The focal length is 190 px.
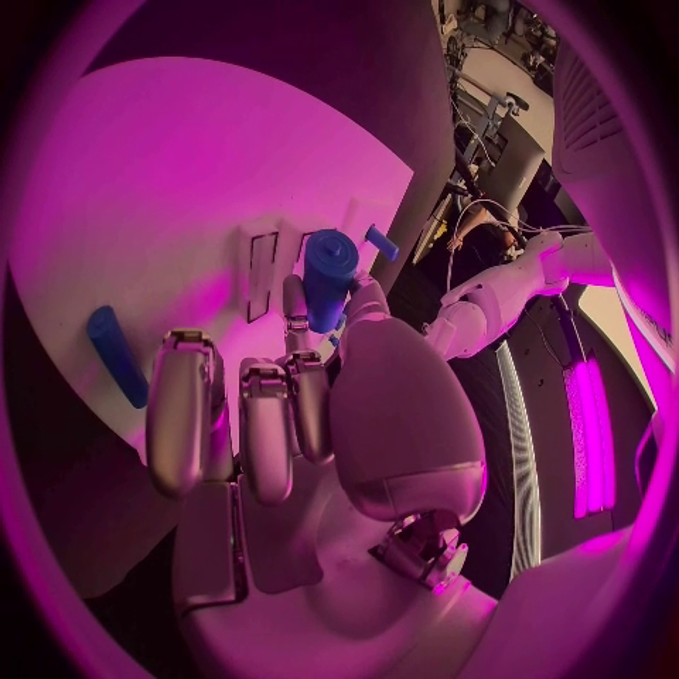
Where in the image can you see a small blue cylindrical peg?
(330, 277)

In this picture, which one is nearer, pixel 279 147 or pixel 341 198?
pixel 279 147

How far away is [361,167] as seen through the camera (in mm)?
142

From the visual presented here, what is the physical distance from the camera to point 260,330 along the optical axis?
0.165 meters

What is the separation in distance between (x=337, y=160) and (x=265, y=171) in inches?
2.42

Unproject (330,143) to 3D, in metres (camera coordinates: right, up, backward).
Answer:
(-0.003, 0.104, -0.102)

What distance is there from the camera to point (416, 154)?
0.217 metres

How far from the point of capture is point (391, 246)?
20.5 centimetres

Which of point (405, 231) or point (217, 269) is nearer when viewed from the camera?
point (217, 269)

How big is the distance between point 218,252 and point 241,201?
2.5 cm

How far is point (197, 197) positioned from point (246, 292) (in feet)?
0.181

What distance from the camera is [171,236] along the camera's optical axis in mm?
62

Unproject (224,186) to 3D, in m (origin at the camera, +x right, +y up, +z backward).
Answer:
(-0.052, 0.058, -0.070)

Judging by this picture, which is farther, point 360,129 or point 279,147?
point 360,129

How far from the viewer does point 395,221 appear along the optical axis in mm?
310

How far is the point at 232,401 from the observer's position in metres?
0.182

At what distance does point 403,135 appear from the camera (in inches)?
6.33

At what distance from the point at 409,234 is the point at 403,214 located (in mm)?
146
